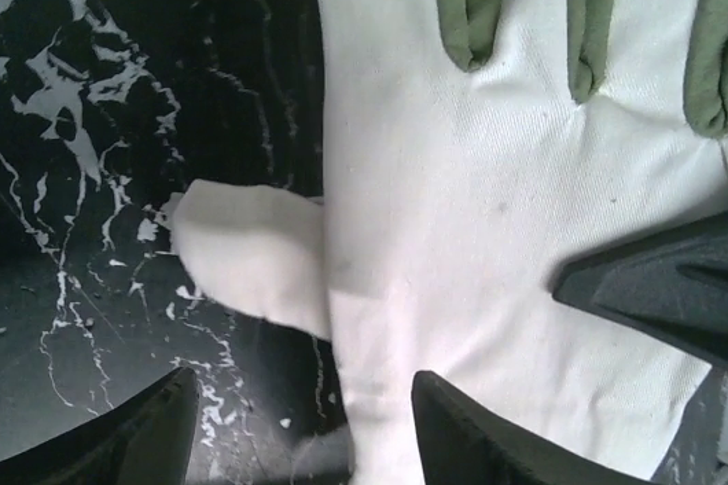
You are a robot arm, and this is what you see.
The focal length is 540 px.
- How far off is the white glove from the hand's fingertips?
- 2.9 in.
